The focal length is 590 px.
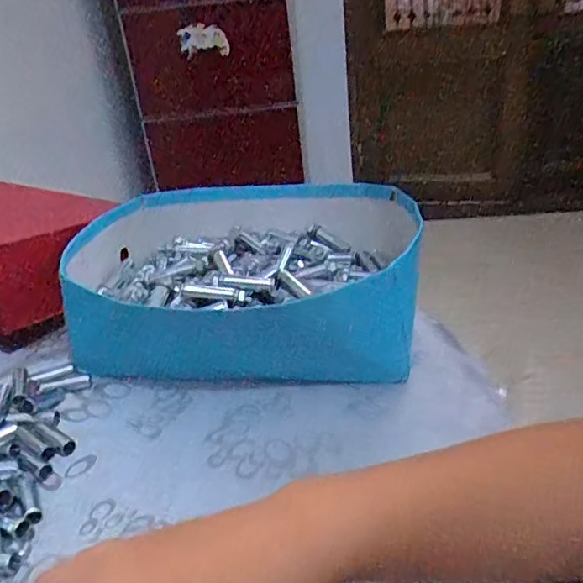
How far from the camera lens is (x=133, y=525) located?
35.8cm

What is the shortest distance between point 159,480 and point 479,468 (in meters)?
0.204

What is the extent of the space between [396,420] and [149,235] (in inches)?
12.62

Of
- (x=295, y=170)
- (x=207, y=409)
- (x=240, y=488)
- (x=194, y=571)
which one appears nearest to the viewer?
(x=194, y=571)

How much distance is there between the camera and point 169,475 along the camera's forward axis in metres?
0.390

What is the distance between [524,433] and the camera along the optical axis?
331mm

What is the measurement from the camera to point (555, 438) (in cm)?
32.9

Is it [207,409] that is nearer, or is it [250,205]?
[207,409]

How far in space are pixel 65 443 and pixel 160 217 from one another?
261mm

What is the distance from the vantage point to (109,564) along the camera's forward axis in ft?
0.820

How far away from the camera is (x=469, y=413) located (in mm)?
426

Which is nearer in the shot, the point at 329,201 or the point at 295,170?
the point at 329,201

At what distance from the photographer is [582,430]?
1.101 feet

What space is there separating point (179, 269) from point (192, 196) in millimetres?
130

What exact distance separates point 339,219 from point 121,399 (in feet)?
0.921

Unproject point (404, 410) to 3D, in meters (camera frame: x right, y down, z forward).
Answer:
(0.083, 0.087, 0.431)

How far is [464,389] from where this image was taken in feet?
1.457

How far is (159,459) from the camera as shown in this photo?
0.406 meters

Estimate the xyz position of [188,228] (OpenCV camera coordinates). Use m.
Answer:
(-0.107, -0.065, 0.614)

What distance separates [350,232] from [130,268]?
8.73 inches

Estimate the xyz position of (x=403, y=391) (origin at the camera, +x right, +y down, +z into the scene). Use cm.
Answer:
(8.5, 7.6, 44.4)

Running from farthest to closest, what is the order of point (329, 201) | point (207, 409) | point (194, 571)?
point (329, 201), point (207, 409), point (194, 571)

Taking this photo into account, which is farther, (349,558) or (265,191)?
(265,191)
